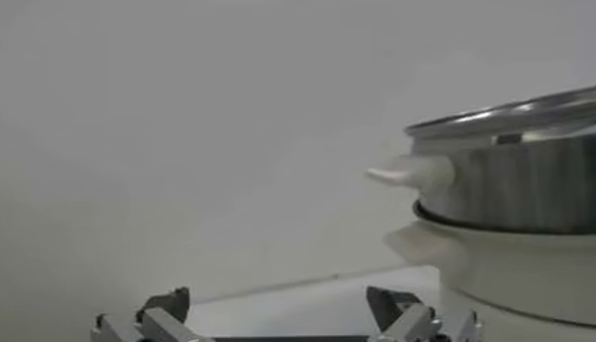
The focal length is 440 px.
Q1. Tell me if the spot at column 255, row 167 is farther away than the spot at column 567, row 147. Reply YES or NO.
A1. YES

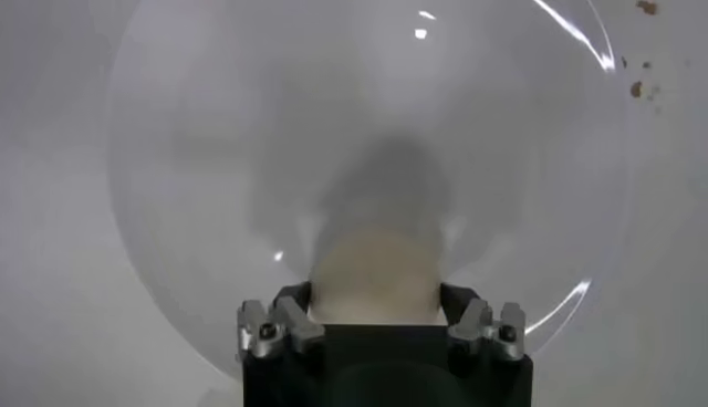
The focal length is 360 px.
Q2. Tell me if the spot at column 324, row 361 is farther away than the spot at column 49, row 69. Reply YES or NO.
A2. NO

